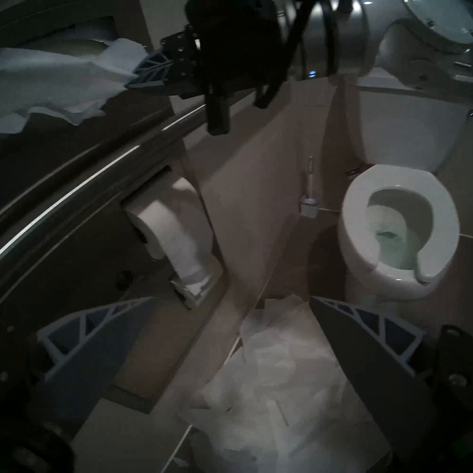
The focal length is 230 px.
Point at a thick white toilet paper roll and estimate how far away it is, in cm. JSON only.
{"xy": [167, 212], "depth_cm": 39.0}
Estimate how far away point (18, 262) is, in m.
0.198
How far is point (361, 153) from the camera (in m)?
0.878
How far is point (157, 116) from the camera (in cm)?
38.2
